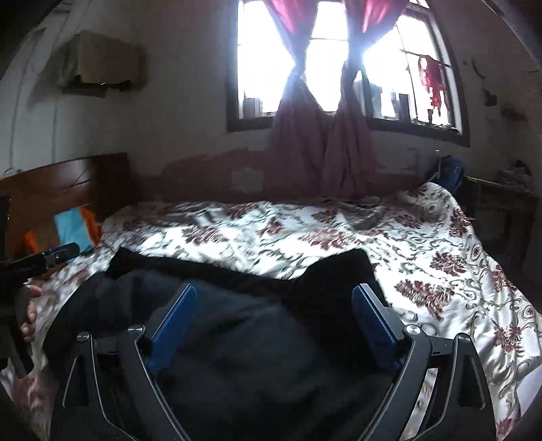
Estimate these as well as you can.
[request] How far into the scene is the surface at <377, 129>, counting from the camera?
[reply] Approximately 1064 mm
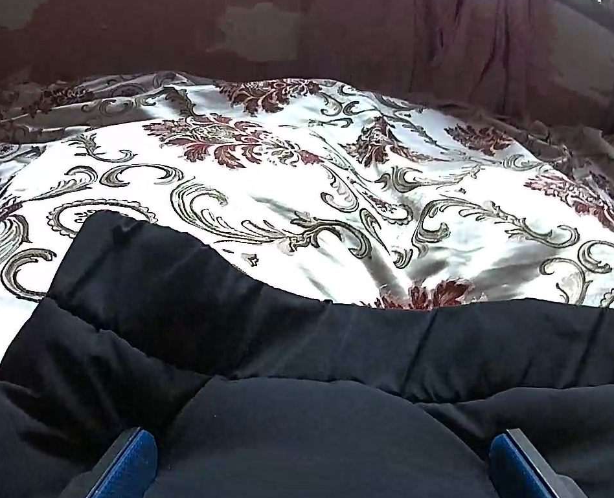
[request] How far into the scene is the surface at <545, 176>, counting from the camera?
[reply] Approximately 445 mm
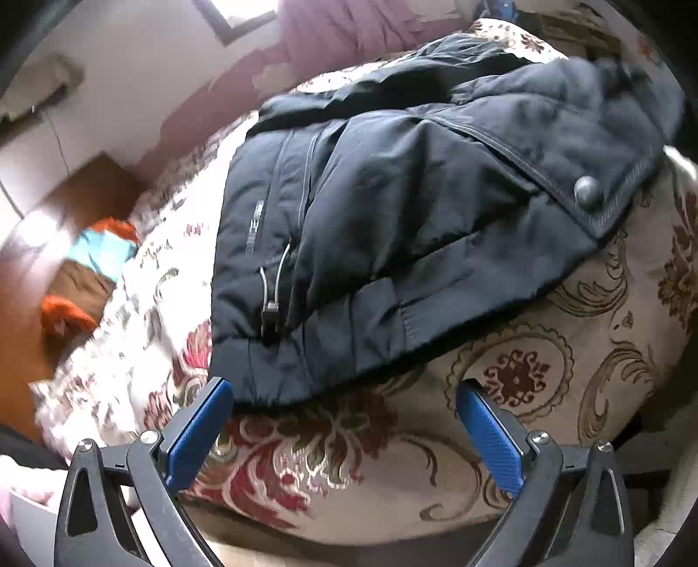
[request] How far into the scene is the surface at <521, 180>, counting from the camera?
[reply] Approximately 111 mm
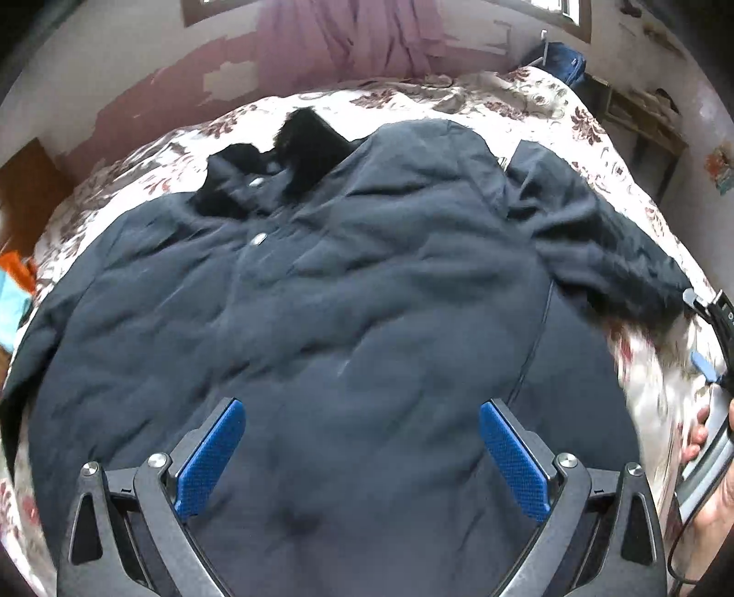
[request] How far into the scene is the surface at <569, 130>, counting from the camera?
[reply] Approximately 542 mm
